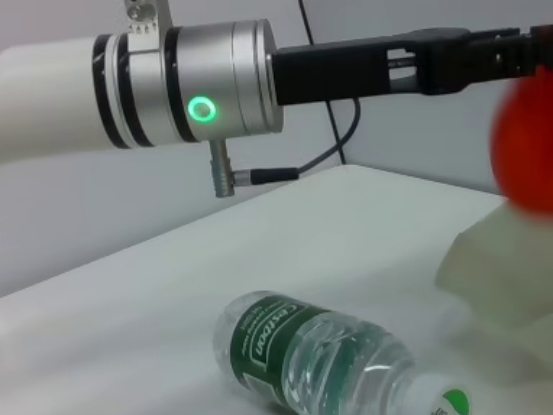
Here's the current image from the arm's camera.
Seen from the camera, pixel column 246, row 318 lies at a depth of 51 centimetres.
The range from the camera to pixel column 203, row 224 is 91 centimetres.
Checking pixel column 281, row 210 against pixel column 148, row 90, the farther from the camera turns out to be pixel column 281, row 210.
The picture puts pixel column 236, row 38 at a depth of 43 centimetres.
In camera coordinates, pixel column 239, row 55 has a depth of 42 centimetres.
